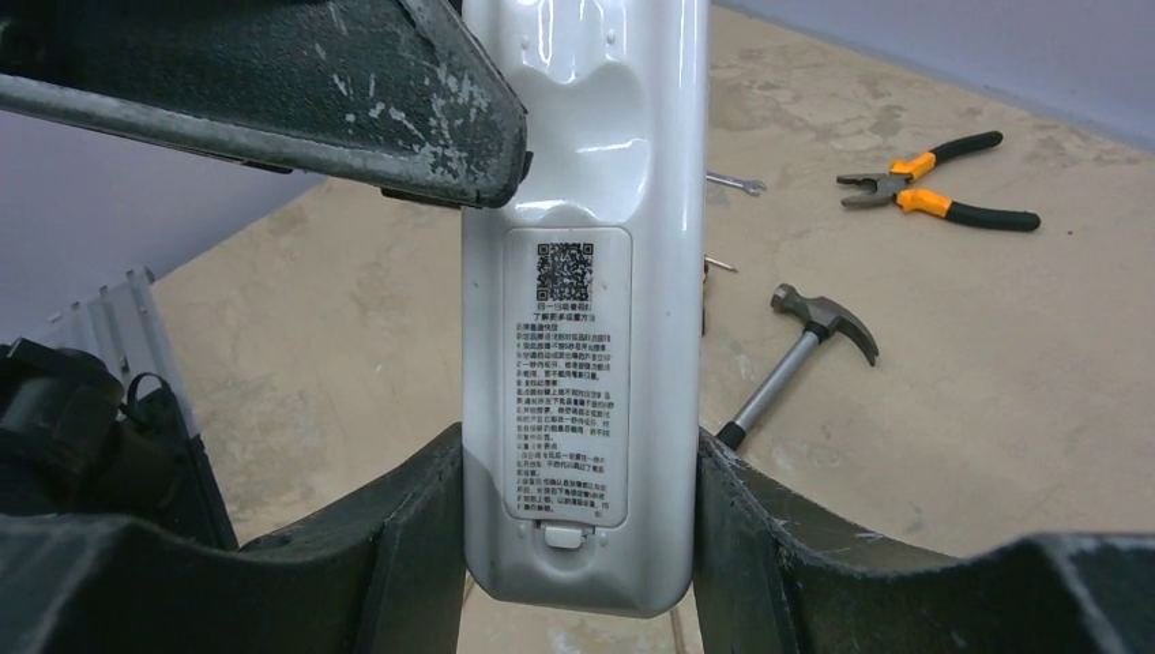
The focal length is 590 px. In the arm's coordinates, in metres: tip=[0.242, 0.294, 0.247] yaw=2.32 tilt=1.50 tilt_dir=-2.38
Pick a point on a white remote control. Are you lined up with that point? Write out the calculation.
White remote control: at (579, 258)
Going straight down, the gripper lands at: (580, 439)
Error right in the picture ≈ 0.013 m
Error up in the picture ≈ 0.005 m
Picture right, in the arm's axes = (cos(yaw), sin(yaw)) = (cos(2.32), sin(2.32)) = (-0.681, 0.732)
Picture up, in the arm's axes = (-sin(yaw), cos(yaw)) = (-0.732, -0.681)
Move = error right * picture right + error up * picture up = 0.013 * (-0.681, 0.732) + 0.005 * (-0.732, -0.681) = (-0.013, 0.006) m
New position = tip + move = (0.242, 0.294) + (-0.013, 0.006) = (0.229, 0.300) m
Distance to move = sqrt((-0.013)^2 + 0.006^2) = 0.014 m
Lined up (within 0.02 m)? 0.014 < 0.02, so yes
